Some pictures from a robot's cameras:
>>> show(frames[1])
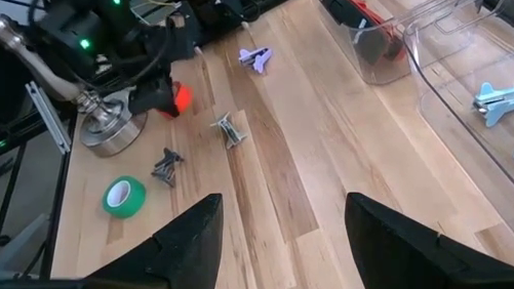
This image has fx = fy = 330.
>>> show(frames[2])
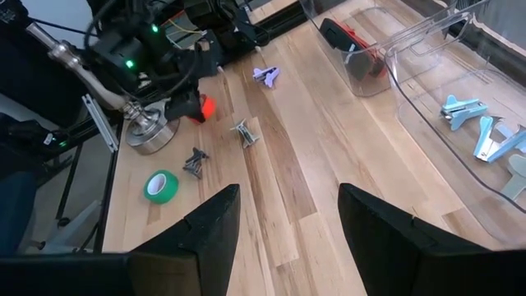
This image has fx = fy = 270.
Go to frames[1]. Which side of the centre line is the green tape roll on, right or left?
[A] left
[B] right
A

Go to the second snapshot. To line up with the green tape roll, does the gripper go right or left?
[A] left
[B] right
A

